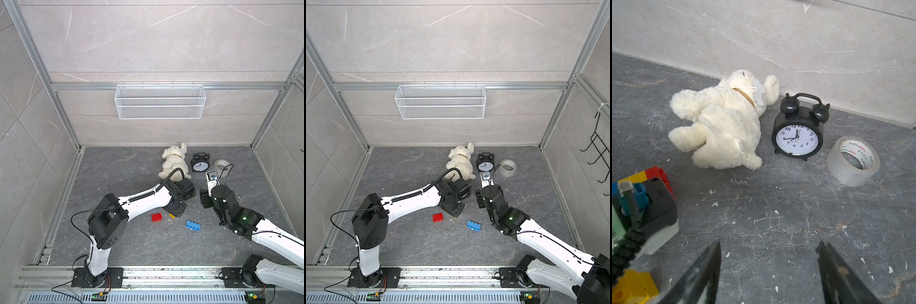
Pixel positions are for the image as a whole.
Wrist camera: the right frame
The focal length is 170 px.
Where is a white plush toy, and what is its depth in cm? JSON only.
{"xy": [723, 126], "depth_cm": 25.5}
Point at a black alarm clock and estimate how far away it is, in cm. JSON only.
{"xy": [797, 132], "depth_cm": 31.6}
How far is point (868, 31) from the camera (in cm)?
39.2
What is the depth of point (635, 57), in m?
0.519
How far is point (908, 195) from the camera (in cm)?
37.6
